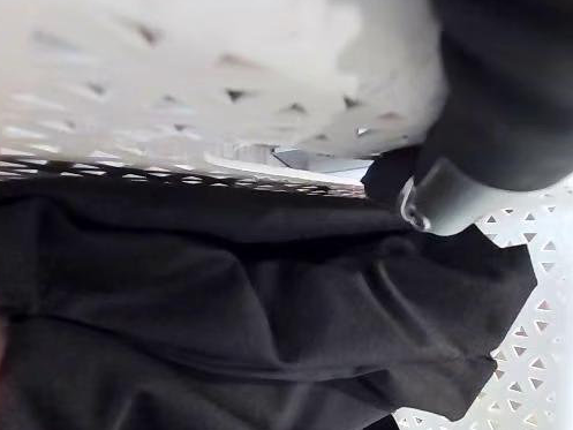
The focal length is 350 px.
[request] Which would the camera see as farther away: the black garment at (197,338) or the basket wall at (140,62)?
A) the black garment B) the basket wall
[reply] A) the black garment
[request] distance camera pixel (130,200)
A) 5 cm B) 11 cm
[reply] B) 11 cm
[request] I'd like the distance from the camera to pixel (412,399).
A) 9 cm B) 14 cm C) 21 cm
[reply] B) 14 cm
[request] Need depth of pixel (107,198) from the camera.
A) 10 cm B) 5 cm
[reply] A) 10 cm
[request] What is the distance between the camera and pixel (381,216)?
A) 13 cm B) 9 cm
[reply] A) 13 cm
